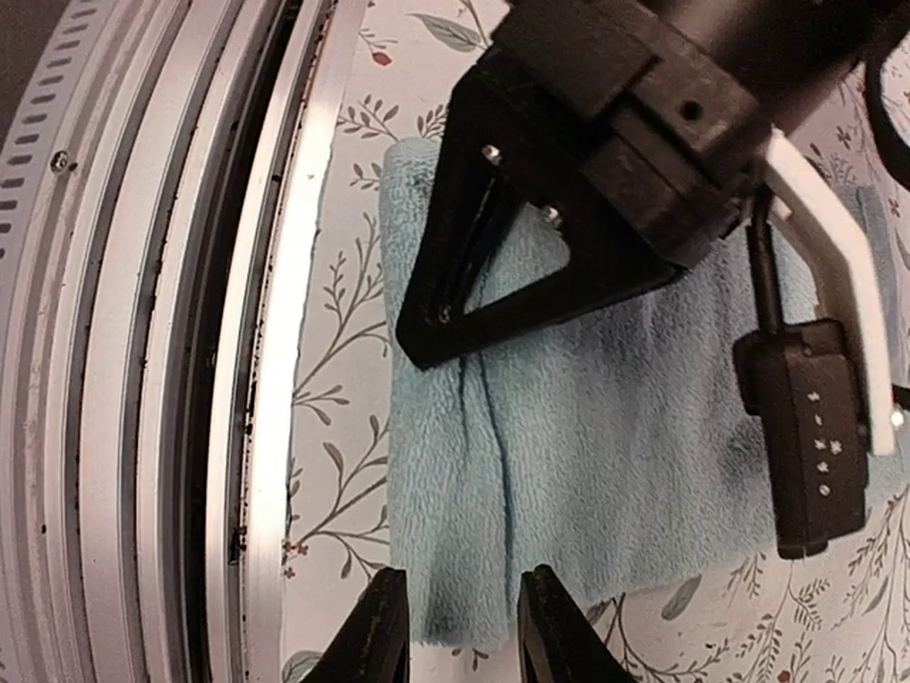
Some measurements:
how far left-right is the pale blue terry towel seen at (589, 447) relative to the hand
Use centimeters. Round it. For the fingers to line up with the pale blue terry towel, the hand should shift 4 cm right.
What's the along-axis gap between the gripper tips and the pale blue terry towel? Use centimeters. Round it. Depth-wise, along the approach, the pale blue terry towel lies in front of the fingers by 6 cm.
